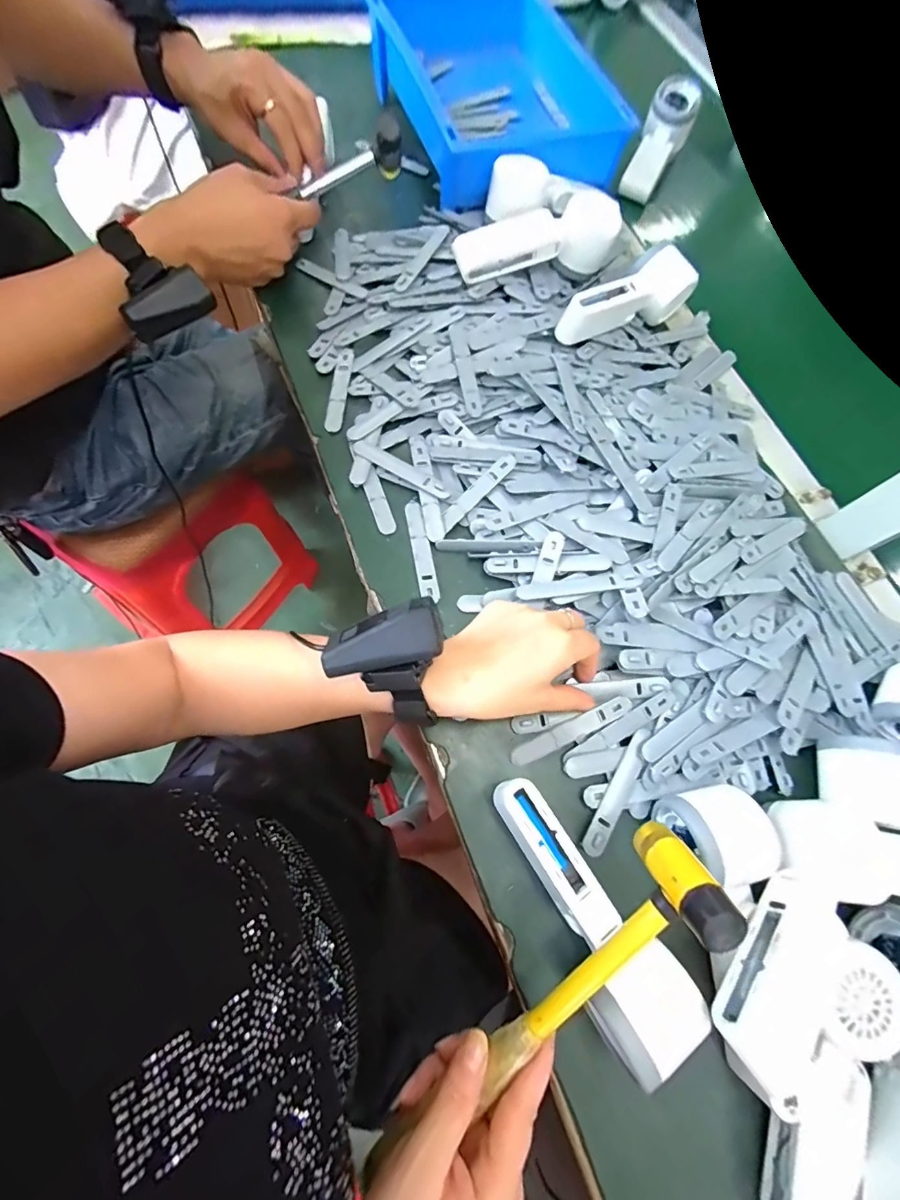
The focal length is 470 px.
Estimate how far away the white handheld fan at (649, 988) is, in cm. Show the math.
Endpoints: (493, 794), (695, 1051)
True size ~ 20.2 cm
Apparent size = sqrt((695 - 493)**2 + (1051 - 794)**2) = 327 px
Depth = focal length * true size / apparent size = 470 * 20.2 / 327 = 29.0 cm
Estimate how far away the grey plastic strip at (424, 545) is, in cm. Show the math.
Endpoints: (413, 500), (434, 602)
True size ~ 8.6 cm
Apparent size = sqrt((434 - 413)**2 + (602 - 500)**2) = 104 px
Depth = focal length * true size / apparent size = 470 * 8.6 / 104 = 38.9 cm
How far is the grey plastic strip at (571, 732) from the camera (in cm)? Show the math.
Endpoints: (511, 762), (631, 701)
True size ~ 9.8 cm
Apparent size = sqrt((631 - 511)**2 + (762 - 701)**2) = 135 px
Depth = focal length * true size / apparent size = 470 * 9.8 / 135 = 34.1 cm
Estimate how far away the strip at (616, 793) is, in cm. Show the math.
Endpoints: (647, 728), (590, 857)
True size ~ 9.9 cm
Apparent size = sqrt((647 - 590)**2 + (857 - 728)**2) = 141 px
Depth = focal length * true size / apparent size = 470 * 9.9 / 141 = 33.0 cm
